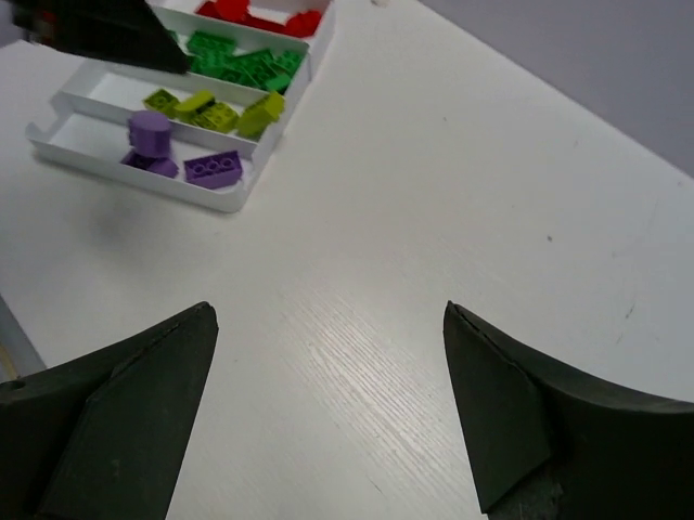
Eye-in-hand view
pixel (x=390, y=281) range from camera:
45.2 centimeters
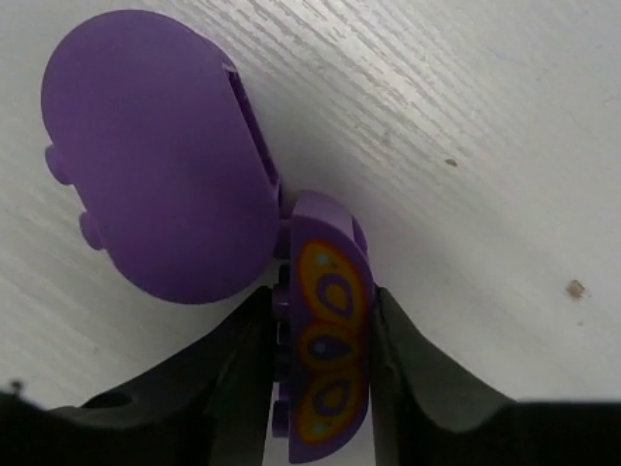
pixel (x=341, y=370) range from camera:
12.9 centimeters
